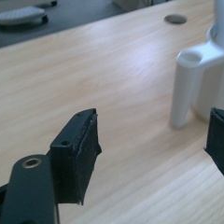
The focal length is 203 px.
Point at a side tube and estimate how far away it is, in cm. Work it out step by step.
Location: (186, 88)
Edges: (173, 87), (194, 90)
Span in the image = √((194 - 173)² + (90 - 87)²) = 21 px
True span ≈ 1.9 cm
Distance = focal length × true span / span in the image = 203 × 1.9 / 21 = 18.4 cm
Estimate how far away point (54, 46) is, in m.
0.373
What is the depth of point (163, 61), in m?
0.338
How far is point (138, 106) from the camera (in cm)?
27.3
